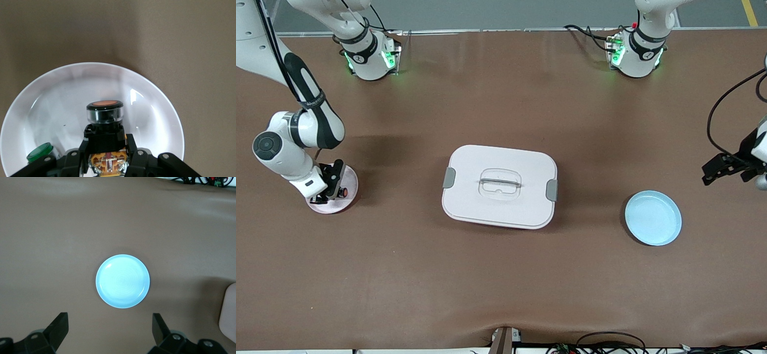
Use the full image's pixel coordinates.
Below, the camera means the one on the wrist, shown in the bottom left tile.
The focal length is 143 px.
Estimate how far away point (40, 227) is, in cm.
51.1
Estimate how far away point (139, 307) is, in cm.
51.0
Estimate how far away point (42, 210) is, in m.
0.512
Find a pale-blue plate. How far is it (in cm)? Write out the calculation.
Location: (123, 281)
Endpoints: (95, 281), (149, 281)
Size in pixels = 149 - 95 = 54 px
Actual size ≈ 18.7 cm
Depth = focal length × actual size / size in pixels = 143 × 18.7 / 54 = 49.5 cm
